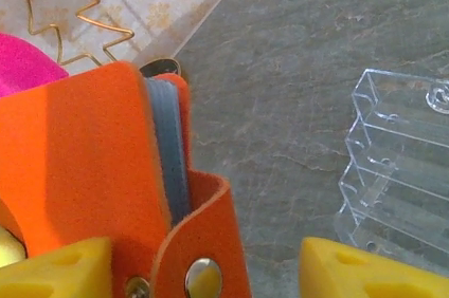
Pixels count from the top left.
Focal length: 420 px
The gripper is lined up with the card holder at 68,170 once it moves 4 cm to the left and 1 cm up.
